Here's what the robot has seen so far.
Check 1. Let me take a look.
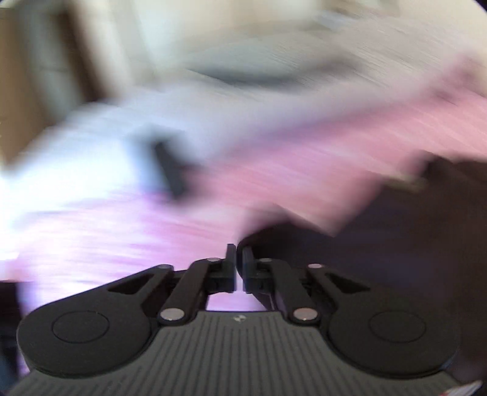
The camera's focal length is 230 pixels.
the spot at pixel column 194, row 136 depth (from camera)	44.0 cm
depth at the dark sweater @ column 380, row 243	25.2 cm
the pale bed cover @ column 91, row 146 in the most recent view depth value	49.8 cm
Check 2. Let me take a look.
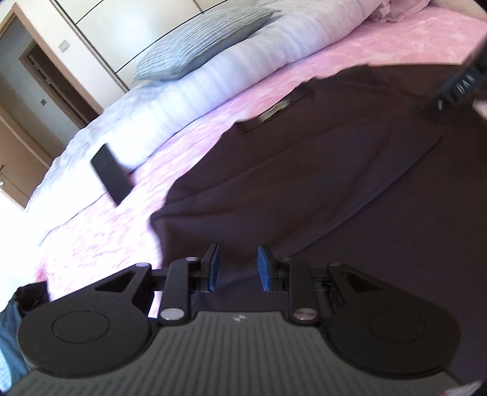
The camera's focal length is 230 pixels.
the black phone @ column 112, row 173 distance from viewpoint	50.2 cm
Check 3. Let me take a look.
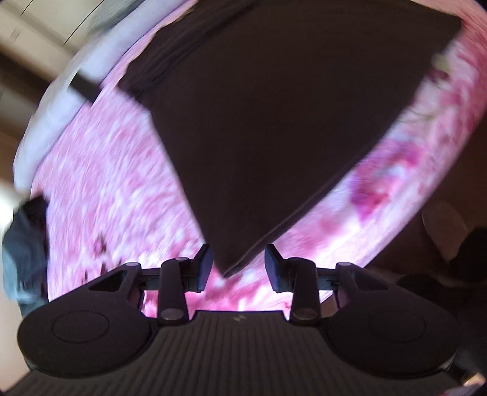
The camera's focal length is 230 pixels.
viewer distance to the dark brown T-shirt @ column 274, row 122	24.5 cm
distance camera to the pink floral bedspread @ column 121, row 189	35.3 cm
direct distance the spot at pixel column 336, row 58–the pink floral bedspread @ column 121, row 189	38.1 cm
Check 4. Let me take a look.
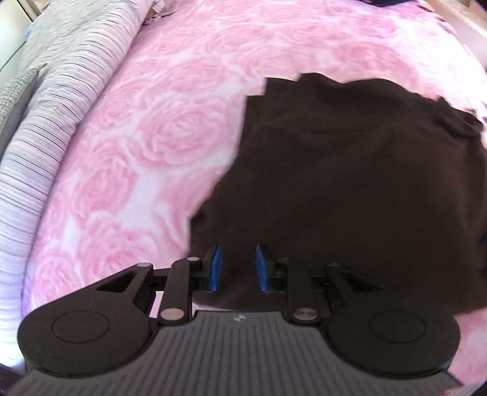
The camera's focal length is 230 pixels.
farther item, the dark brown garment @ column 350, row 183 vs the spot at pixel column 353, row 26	the spot at pixel column 353, row 26
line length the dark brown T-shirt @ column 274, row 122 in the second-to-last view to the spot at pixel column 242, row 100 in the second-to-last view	6.5 cm
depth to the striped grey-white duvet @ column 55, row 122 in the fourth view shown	29.2 cm
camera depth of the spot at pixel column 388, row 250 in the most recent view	17.3 cm
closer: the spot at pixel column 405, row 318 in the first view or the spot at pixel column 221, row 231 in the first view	the spot at pixel column 405, row 318 in the first view
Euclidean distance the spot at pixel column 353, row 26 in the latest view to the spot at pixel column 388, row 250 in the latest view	44.0 cm
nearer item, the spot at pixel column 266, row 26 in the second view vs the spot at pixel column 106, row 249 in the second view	the spot at pixel column 106, row 249 in the second view
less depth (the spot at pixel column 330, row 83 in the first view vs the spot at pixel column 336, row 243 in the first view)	the spot at pixel column 336, row 243 in the first view
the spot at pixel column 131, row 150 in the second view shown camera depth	50.9 cm
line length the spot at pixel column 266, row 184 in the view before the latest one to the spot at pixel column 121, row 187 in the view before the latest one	26.4 cm
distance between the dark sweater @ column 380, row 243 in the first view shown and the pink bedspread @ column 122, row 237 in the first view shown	43.9 cm
